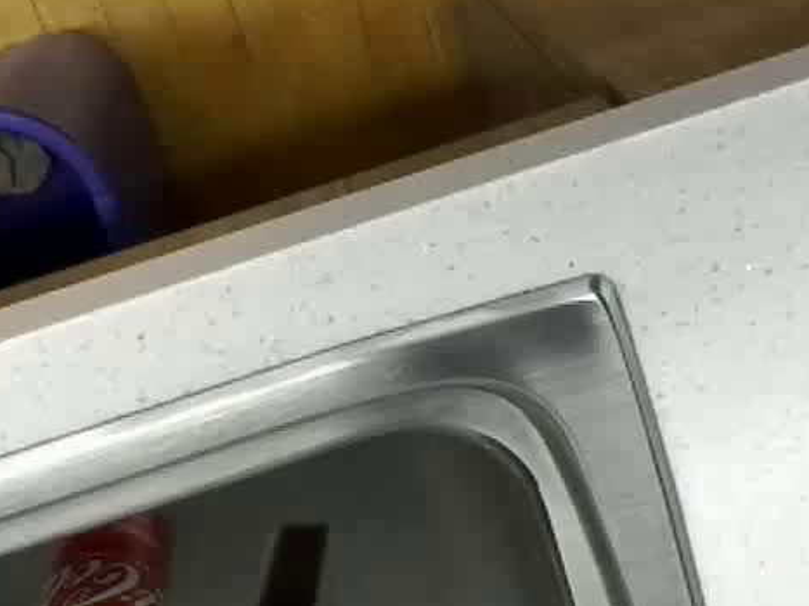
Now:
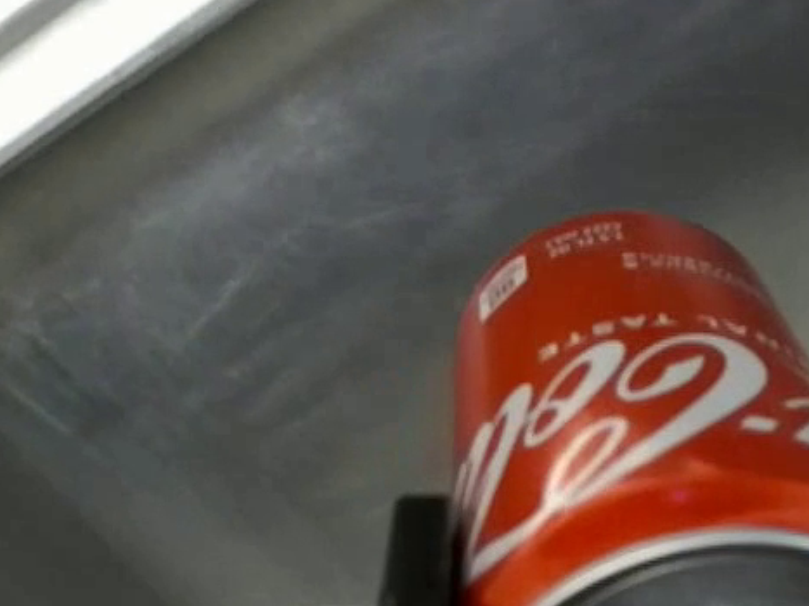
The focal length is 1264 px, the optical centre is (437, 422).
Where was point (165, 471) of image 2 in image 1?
out of view
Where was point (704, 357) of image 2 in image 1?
moved
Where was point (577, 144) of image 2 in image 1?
[227, 561]
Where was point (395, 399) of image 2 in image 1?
out of view
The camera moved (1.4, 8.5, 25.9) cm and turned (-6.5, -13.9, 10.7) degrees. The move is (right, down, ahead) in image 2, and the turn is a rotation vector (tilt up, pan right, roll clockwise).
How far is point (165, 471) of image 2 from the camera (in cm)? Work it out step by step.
In image 1: out of view, so can't triangulate
Depth: about 44.2 cm
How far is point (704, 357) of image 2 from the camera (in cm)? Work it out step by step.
In image 1: it moved, so can't triangulate
Depth: about 15.5 cm
